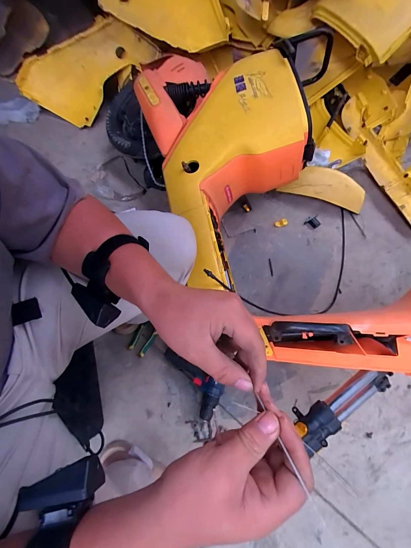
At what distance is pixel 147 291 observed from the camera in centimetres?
27.8

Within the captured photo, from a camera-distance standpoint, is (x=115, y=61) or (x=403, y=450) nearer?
(x=403, y=450)

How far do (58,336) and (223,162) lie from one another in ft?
1.925

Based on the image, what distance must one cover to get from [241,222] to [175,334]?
0.805 m

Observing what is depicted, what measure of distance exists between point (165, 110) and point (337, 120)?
0.744 meters

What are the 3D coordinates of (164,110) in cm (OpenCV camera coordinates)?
(-12.5, -50.1, 81.4)

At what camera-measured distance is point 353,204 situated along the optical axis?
3.163 ft

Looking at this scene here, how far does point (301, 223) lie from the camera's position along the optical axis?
1.014 metres

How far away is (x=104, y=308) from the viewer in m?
0.330

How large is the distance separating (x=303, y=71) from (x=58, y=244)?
1184 mm

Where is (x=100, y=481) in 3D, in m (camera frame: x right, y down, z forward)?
(-0.103, 0.204, 0.261)

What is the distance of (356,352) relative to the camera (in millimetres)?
516

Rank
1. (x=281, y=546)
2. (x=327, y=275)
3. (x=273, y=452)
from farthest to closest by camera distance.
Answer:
1. (x=327, y=275)
2. (x=281, y=546)
3. (x=273, y=452)

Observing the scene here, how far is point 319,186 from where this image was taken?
954mm

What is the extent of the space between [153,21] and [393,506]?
167.4cm

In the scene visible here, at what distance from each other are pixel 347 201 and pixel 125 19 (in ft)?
3.399

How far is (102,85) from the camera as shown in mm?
1082

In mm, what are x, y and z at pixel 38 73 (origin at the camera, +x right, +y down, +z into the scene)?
(-701, -839, 1113)

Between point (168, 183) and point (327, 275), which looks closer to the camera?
point (168, 183)

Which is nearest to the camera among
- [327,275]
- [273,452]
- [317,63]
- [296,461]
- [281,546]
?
[296,461]

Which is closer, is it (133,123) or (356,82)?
(133,123)

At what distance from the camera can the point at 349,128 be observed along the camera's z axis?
1.051 m

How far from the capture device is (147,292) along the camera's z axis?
277 mm
